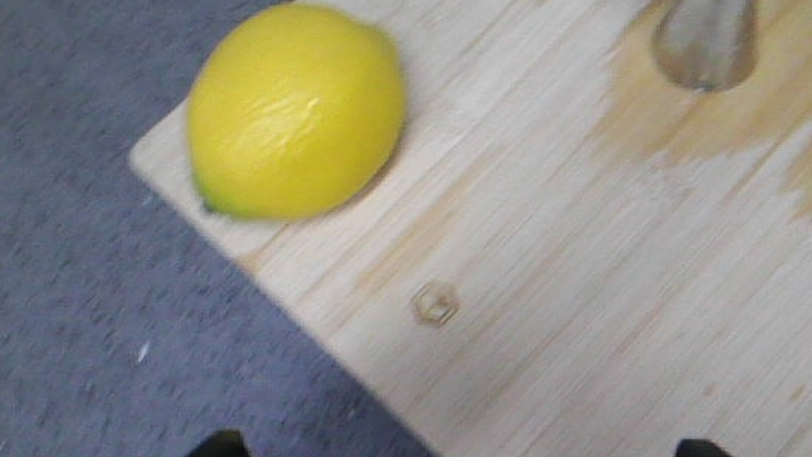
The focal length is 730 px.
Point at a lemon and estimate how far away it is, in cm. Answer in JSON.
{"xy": [299, 99], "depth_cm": 22.9}
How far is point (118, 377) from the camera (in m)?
0.29
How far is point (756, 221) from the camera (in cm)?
27.3
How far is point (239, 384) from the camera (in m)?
0.28
